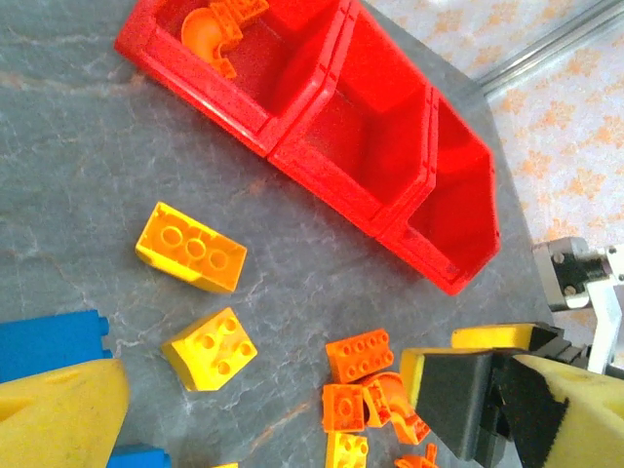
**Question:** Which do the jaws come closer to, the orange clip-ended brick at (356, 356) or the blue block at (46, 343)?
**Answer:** the blue block

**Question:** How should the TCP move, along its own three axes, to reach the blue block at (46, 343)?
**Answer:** left 11.4 cm; down 4.1 cm; forward 5.5 cm

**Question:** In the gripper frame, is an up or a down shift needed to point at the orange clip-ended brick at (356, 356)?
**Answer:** down

